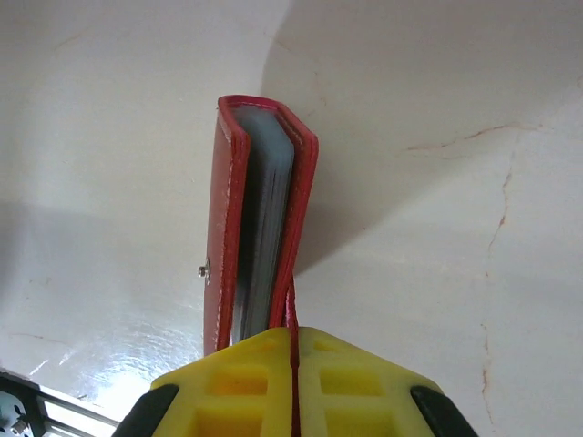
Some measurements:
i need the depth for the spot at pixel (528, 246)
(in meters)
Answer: Approximately 0.132m.
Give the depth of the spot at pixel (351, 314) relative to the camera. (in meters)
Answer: Approximately 0.168m.
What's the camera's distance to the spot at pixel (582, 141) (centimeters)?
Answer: Approximately 11.6cm.
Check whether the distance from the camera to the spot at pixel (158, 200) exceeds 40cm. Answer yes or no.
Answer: No.
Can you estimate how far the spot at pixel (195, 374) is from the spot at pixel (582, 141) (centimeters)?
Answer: Approximately 13.5cm.
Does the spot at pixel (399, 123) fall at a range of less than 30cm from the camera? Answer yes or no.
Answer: Yes.
